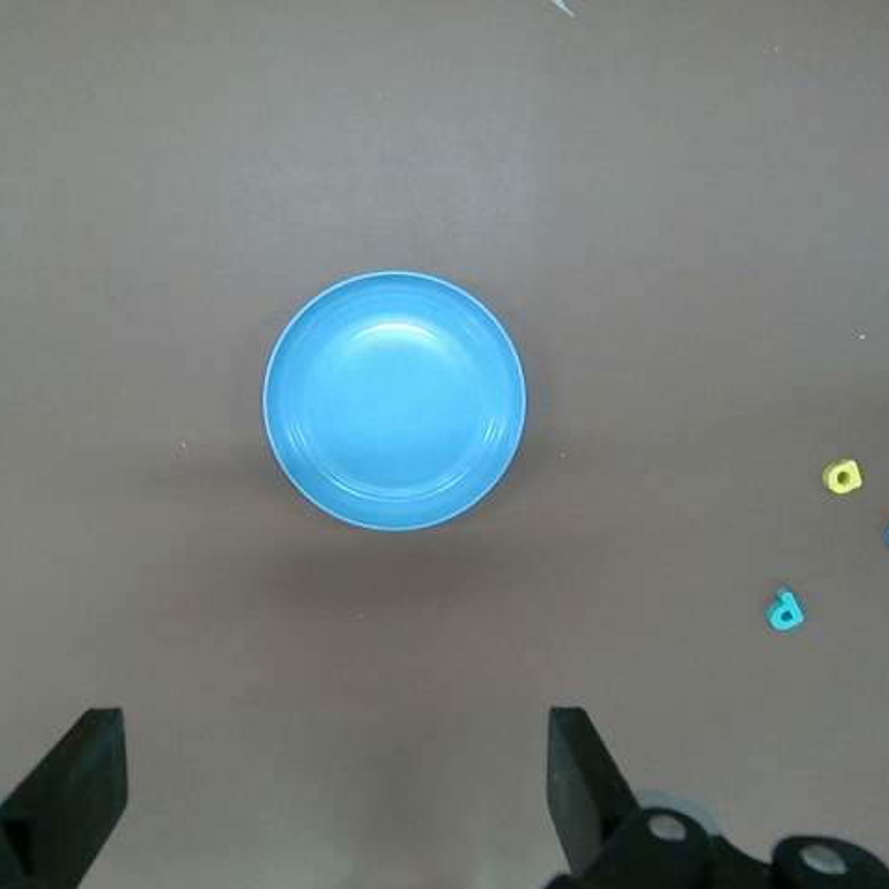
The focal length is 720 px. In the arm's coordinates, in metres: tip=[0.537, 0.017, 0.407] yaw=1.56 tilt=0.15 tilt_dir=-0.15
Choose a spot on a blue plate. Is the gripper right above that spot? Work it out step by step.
Blue plate: pixel (397, 384)
Spot straight below the gripper: (380, 409)
Offset right in the image ≈ 0.014 m
Offset up in the image ≈ 0.019 m
Image right, in the arm's axes = (cos(yaw), sin(yaw)) = (cos(1.56), sin(1.56)) = (0.011, 1.000)
Image up, in the arm's axes = (-sin(yaw), cos(yaw)) = (-1.000, 0.011)
Move = offset right · image right + offset up · image up = 0.014 · (0.011, 1.000) + 0.019 · (-1.000, 0.011) = (-0.019, 0.014) m
Target = tip + move = (0.537, 0.017) + (-0.019, 0.014) = (0.518, 0.031) m
Distance to move = √((-0.019)² + 0.014²) = 0.024 m
Lined up (within 0.02 m)? 0.024 ≥ 0.02, so no
